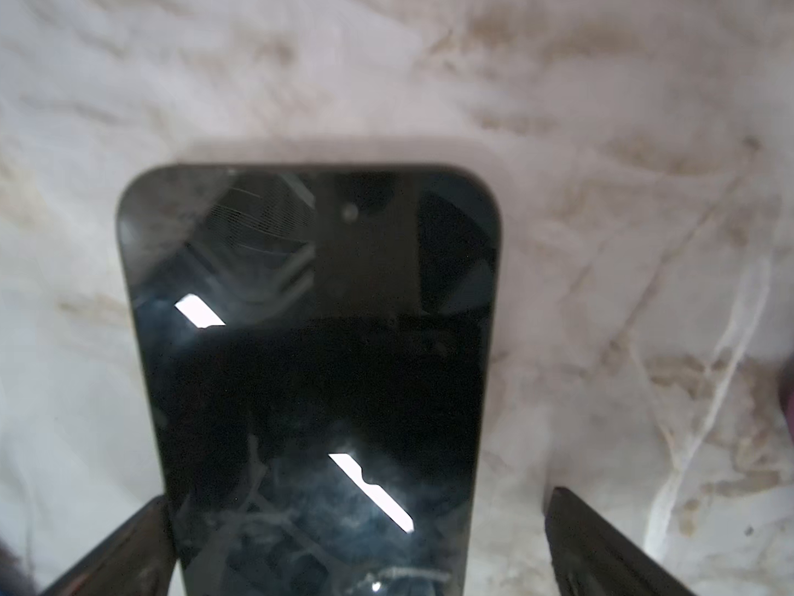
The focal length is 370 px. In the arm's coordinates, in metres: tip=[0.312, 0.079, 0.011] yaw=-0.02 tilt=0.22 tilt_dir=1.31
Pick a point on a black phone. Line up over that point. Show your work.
Black phone: pixel (348, 536)
Spot straight below the gripper: (362, 510)
Gap right in the image ~ -0.003 m
Gap up in the image ~ -0.001 m
Image right, in the arm's axes = (cos(yaw), sin(yaw)) = (cos(-0.02), sin(-0.02)) = (1.000, -0.020)
Image up, in the arm's axes = (-sin(yaw), cos(yaw)) = (0.020, 1.000)
Move = gap right * image right + gap up * image up = -0.003 * (1.000, -0.020) + (-0.001) * (0.020, 1.000) = (-0.003, -0.001) m
Target = tip + move = (0.312, 0.079) + (-0.003, -0.001) = (0.309, 0.078) m
Distance to move = sqrt((-0.003)**2 + (-0.001)**2) = 0.003 m
Lined up to begin with (within 0.02 m)? 0.003 < 0.02, so yes
